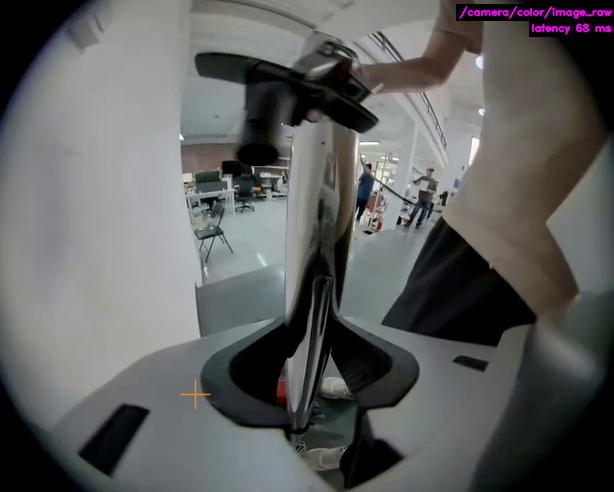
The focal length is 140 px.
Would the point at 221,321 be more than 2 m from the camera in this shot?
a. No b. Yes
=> a
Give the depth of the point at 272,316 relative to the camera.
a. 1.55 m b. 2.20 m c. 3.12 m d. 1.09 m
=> d
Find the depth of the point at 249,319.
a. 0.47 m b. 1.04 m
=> b
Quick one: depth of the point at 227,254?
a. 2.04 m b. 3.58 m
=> a
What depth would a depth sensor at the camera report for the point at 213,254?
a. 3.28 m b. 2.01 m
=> b
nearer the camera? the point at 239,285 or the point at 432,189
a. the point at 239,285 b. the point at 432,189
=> a
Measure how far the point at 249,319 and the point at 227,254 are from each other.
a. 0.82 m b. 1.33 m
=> b
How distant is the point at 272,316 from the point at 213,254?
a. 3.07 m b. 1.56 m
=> b
